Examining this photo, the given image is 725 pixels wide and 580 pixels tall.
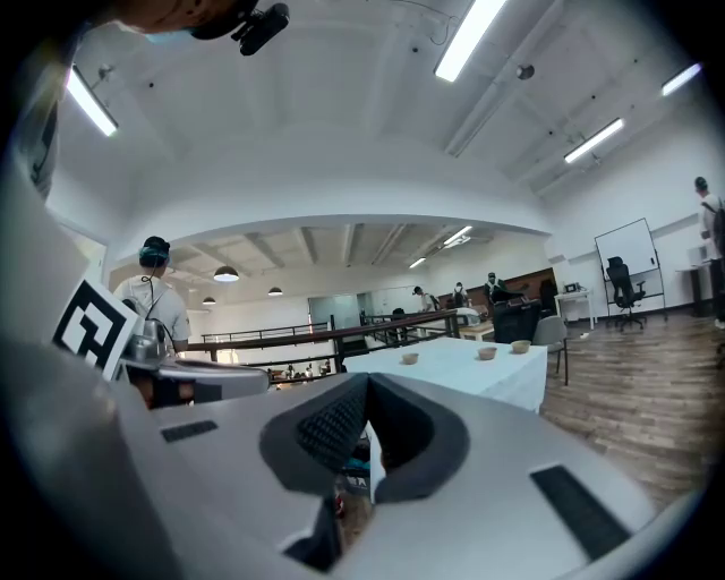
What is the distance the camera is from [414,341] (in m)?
1.661

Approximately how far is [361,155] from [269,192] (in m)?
1.229

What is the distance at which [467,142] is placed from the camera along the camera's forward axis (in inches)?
75.21

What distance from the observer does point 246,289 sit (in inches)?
222.32

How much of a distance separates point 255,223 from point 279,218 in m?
0.261

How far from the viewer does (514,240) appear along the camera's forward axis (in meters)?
3.796

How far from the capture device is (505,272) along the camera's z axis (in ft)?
13.689

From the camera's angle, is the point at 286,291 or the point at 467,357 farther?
the point at 286,291

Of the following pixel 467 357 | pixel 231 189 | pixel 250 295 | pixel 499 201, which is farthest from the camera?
pixel 250 295

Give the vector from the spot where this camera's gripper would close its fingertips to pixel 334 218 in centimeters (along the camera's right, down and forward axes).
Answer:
(-36.1, -76.3, 157.8)

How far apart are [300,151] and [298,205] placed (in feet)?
2.821

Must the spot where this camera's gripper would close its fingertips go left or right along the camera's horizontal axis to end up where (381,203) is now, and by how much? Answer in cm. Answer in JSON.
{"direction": "right", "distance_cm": 13.1}

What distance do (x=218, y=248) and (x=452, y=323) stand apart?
19.844ft

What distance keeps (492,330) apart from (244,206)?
302.1 cm

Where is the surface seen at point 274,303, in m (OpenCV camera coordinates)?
(-3.549, 0.631, 5.834)

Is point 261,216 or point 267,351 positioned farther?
point 267,351

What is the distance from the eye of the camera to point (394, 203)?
1828mm

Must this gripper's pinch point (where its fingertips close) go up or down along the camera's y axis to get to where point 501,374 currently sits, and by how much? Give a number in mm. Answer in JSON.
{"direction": "down", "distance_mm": 329}

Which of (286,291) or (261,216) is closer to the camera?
(261,216)

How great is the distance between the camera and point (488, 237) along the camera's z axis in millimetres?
4508

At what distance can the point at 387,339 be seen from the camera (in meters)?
4.628

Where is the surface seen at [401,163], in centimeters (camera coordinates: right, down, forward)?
(42.3, -165.1, 198.8)

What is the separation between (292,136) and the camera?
1.681 metres

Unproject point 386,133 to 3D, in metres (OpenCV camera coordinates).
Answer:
(0.243, -2.232, 1.982)

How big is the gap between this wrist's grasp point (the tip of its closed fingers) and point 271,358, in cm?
734.0

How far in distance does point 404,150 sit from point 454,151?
91.9 cm

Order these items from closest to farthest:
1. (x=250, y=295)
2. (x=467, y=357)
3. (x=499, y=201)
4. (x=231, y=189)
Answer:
(x=467, y=357) → (x=231, y=189) → (x=499, y=201) → (x=250, y=295)
